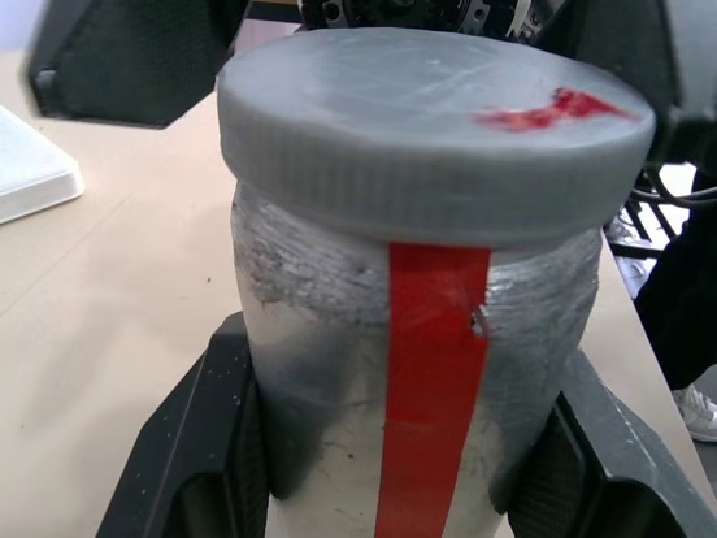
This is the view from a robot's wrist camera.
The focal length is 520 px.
Looking at this photo, is the spot at <652, 384> or the spot at <279, 465> farther from where the picture was taken? Answer in a sentence.
=> The more distant is the spot at <652, 384>.
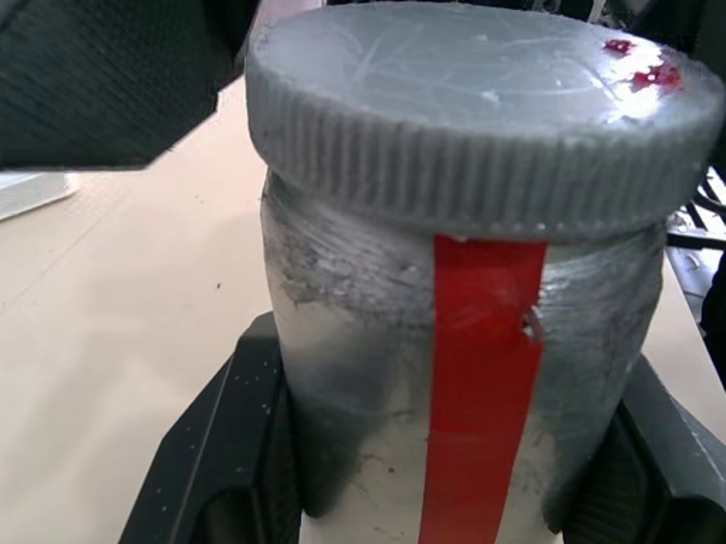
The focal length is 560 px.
Looking at this photo, is the spot at <27, 200> or the spot at <67, 385> farther from where the picture was taken? Answer in a sentence.
=> The more distant is the spot at <27, 200>.
